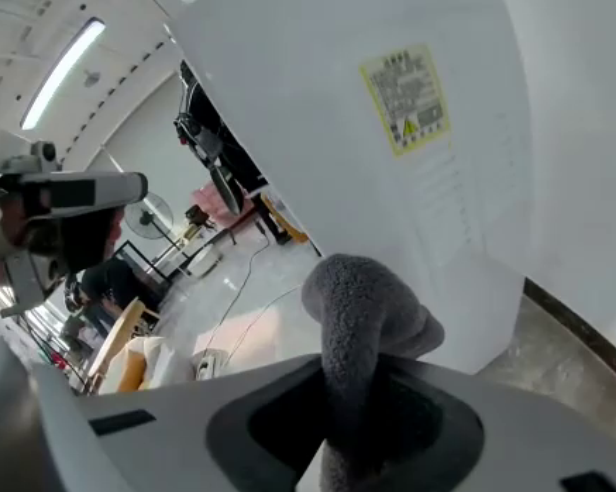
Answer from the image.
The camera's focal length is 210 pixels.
Question: Which is farther out, the spot at pixel column 205, row 205 or the spot at pixel column 309, row 374?
Options: the spot at pixel column 309, row 374 | the spot at pixel column 205, row 205
Answer: the spot at pixel column 205, row 205

Question: Say whether the spot at pixel column 276, row 385 sits closer to the lens than the spot at pixel column 330, row 284 does.
Options: Yes | No
Answer: Yes

Question: Distance from the spot at pixel column 309, row 374 to the spot at pixel column 276, row 385?
Options: 111 mm | 14 mm | 28 mm | 56 mm
Answer: 14 mm

Question: how far apart the spot at pixel column 326, row 353 and the spot at pixel column 346, row 298
Options: 71 mm | 26 mm | 43 mm
Answer: 26 mm

Question: What's the camera depth reading for the spot at pixel column 353, row 398?
Options: 36 mm | 78 mm
Answer: 78 mm

Question: Does the spot at pixel column 326, row 353 fall at a range of less than 160 mm from the camera?
Options: No | Yes
Answer: Yes

Question: How far away does the spot at pixel column 346, row 298 sit from the point where this was shot?
Options: 41 mm | 88 mm
Answer: 88 mm

